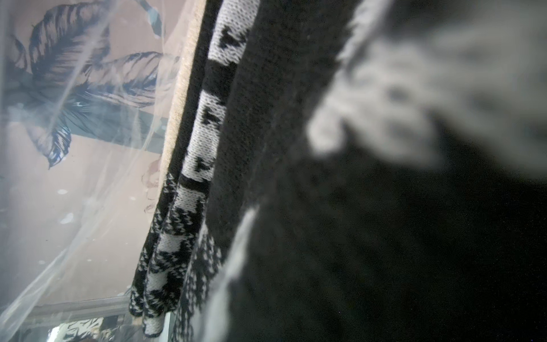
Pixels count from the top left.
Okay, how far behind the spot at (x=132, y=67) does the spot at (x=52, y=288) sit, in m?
0.128 m
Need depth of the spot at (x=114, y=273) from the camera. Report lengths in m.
0.546 m
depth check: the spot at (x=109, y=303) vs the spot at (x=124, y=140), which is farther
the spot at (x=109, y=303)
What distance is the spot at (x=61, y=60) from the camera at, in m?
0.334 m
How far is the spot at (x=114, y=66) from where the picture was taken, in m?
0.360 m
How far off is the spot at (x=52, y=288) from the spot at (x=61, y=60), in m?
0.534 m
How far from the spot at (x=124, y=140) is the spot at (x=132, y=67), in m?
0.143 m
